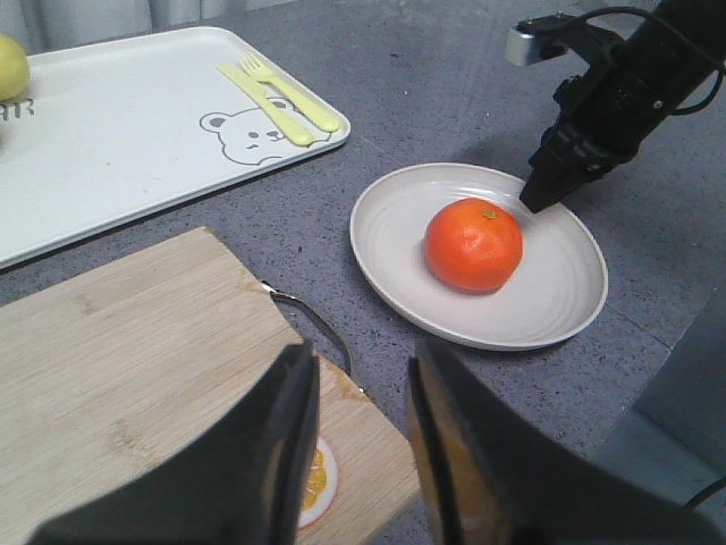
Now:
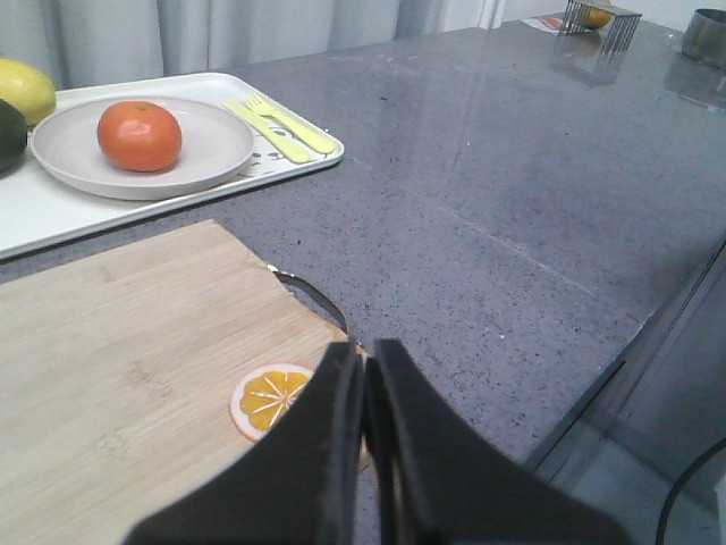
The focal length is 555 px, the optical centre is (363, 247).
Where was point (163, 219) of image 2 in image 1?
[151, 221]
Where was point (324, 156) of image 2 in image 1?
[329, 135]
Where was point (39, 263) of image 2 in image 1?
[13, 284]
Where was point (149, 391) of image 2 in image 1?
[133, 458]
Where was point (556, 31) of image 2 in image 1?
out of view
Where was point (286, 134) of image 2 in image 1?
[286, 106]
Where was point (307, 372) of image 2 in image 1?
hidden
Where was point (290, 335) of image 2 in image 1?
hidden
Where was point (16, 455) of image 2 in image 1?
out of view
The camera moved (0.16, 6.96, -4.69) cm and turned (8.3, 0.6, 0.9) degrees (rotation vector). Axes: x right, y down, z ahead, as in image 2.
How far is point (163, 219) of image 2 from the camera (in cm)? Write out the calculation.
Same point in image 1: (151, 221)
Lens distortion: small
Without the rotation = (151, 221) rotated by (-8.3, -0.6, -0.9) degrees = (144, 305)
Shift in y = 305 - 219 = 86 px
Pixels from centre = 305 - 247 = 58 px
Depth = (focal length * move down - pixels from centre * move ahead) / shift = (555 * 6.96 - 58 * (-4.69)) / 86 = (3862.8 - (-272.02)) / 86 = 4134.82 / 86 = 48.1 cm
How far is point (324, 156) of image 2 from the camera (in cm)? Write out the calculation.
Same point in image 1: (329, 135)
Lens distortion: small
Without the rotation = (329, 135) rotated by (-8.3, -0.6, -0.9) degrees = (323, 217)
Shift in y = 217 - 156 = 61 px
Pixels from centre = 217 - 247 = -30 px
Depth = (focal length * move down - pixels from centre * move ahead) / shift = (555 * 6.96 - (-30) * (-4.69)) / 61 = (3862.8 - 140.7) / 61 = 3722.1 / 61 = 61.0 cm
